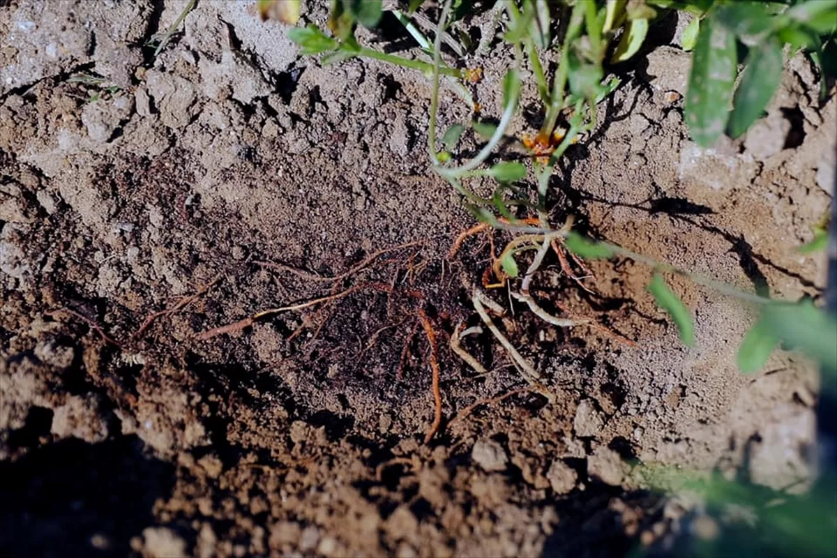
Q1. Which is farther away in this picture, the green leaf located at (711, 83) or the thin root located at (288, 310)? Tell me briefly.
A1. I think the thin root.

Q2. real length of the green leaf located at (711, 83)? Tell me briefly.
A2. It's 3.2 centimeters long.

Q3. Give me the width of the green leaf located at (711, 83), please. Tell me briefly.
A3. About 1.2 centimeters across.

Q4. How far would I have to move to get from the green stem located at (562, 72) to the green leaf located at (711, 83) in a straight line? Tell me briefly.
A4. 3.8 centimeters

